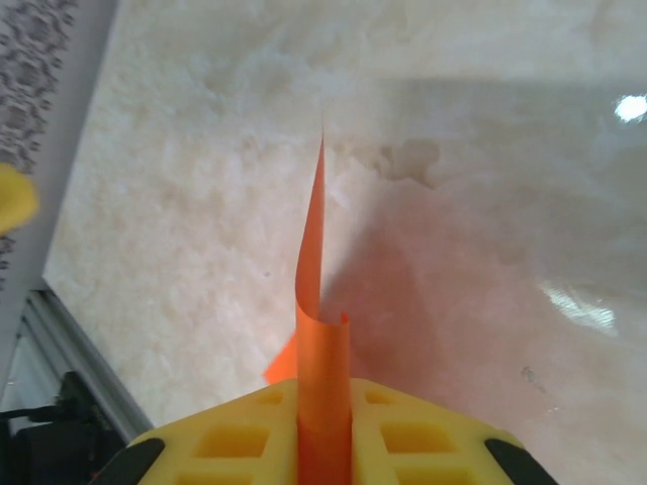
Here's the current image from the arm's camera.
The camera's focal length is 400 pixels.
Q1. Which one is closer to the lens, the spot at (540, 253) or the sheet at (324, 369), in this image?
A1. the sheet at (324, 369)

Q2. How far do you reckon the spot at (229, 142) is from the sheet at (324, 369)?
A2. 297 millimeters

Q3. is the spot at (554, 249) nearer to camera compared to the spot at (150, 403)
Yes or no?
A3. yes

Q4. how about the spot at (255, 154), is it farther than 500 millimeters from the camera
Yes or no?
A4. no

Q5. Looking at this photo, would you say the spot at (523, 268) is nearer to the camera than the spot at (229, 142)? Yes or no?
A5. yes

Q6. Please estimate how far the spot at (554, 249) lies from the spot at (523, 268).
A6. 16 millimeters

Q7. Depth reading at the spot at (207, 55)?
A7. 374 millimeters

